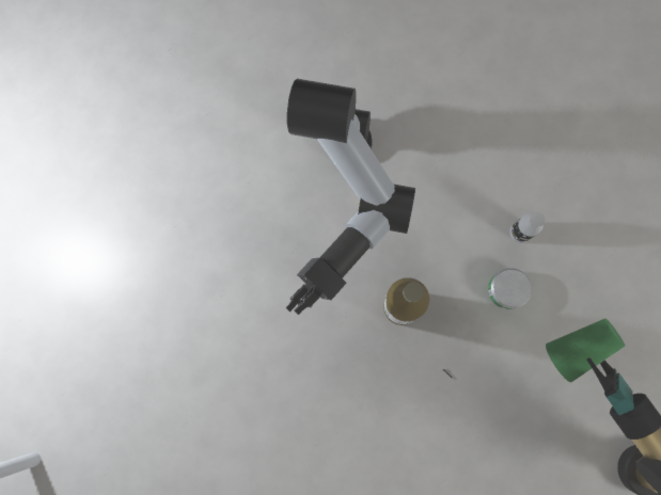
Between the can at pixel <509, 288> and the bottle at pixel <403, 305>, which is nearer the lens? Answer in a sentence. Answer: Depth-wise, of the bottle at pixel <403, 305> and the can at pixel <509, 288>, the nearer is the bottle.
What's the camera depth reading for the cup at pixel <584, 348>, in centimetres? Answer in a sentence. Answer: The cup at pixel <584, 348> has a depth from the camera of 78.9 cm.
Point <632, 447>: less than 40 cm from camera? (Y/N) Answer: N
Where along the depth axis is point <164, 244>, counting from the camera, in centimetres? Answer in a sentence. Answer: The camera's distance to point <164, 244> comes out to 110.7 cm.
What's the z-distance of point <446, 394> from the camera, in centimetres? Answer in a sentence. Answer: The camera's distance to point <446, 394> comes out to 99.3 cm.
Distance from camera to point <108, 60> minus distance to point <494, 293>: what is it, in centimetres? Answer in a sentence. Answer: Compared with point <494, 293>, point <108, 60> is farther from the lens by 21.7 cm.
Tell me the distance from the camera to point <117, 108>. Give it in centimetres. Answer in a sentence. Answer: Point <117, 108> appears at a camera distance of 118.1 cm.
